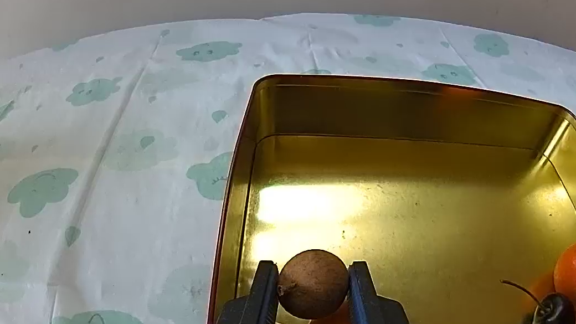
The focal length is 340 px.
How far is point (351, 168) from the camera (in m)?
0.216
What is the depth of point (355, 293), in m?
0.099
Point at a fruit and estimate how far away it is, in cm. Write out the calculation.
Position in the image: (313, 281)
Edges: (313, 249), (313, 318)
Span in the image = 318 − 249 = 69 px
Actual span ≈ 2.3 cm
Distance from the camera = focal length × actual span ÷ span in the image = 340 × 2.3 ÷ 69 = 11.3 cm
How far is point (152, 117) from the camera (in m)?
0.247
